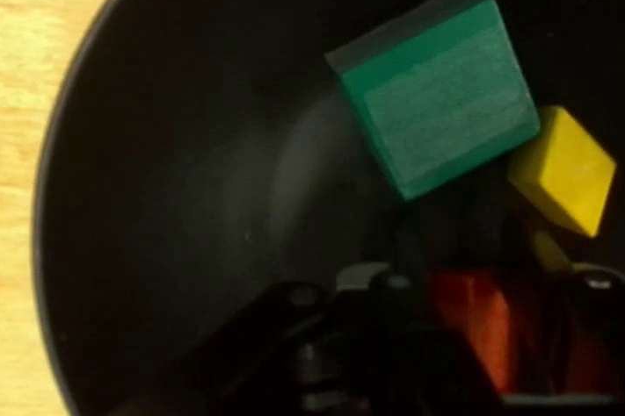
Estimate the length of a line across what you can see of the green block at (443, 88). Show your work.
Physical span: about 3.9 cm
Opposite edges: (363, 130), (514, 52)
Span in pixels = sqrt((514 - 363)^2 + (130 - 52)^2) = 170 px
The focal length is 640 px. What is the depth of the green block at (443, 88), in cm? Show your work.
Depth = focal length * physical span / span in pixels = 640 * 3.9 / 170 = 14.7 cm
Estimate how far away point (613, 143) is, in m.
0.178
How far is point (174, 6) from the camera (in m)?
0.132
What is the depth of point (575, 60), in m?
0.174
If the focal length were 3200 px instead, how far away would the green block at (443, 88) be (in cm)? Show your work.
Depth = focal length * physical span / span in pixels = 3200 * 3.9 / 170 = 73.4 cm
